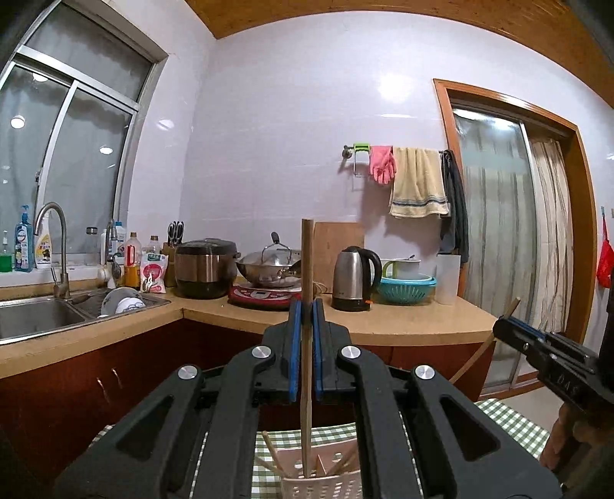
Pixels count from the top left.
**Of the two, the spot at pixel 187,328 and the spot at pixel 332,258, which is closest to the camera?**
the spot at pixel 187,328

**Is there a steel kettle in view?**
yes

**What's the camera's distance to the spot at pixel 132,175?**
39.9 inches

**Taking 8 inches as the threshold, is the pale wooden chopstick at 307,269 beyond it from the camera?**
no

